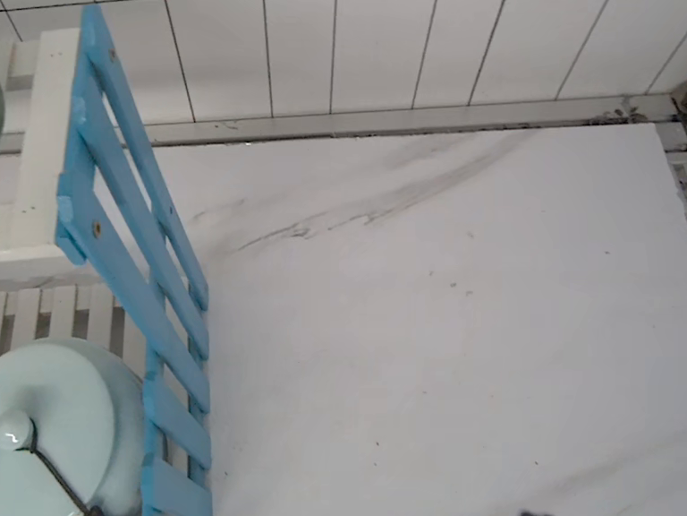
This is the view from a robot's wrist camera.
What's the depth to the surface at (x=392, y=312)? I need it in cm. around 49.7 centimetres
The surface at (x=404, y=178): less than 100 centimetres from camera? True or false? true
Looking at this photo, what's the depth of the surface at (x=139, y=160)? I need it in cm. around 30.0 centimetres
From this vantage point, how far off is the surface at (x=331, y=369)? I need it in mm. around 475 millimetres
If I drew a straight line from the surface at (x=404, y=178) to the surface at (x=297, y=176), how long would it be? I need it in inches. around 3.7 inches
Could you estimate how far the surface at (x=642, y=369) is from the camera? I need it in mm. around 494 millimetres
